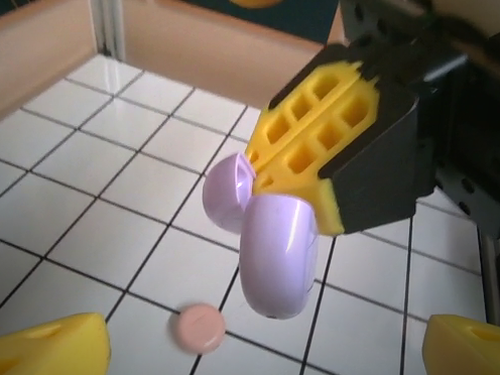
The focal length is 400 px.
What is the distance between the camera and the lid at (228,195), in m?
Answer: 0.125
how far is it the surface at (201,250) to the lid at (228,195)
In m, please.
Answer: 0.362
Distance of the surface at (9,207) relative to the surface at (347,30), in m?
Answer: 0.456
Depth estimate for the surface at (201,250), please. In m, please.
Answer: 0.476
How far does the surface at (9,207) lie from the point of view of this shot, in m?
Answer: 0.478
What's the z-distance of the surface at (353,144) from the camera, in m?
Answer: 0.129
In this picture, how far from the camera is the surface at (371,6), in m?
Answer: 0.155
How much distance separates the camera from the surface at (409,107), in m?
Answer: 0.122
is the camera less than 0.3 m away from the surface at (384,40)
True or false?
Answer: True
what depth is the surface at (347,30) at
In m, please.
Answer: 0.176
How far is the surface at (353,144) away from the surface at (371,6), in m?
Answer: 0.065
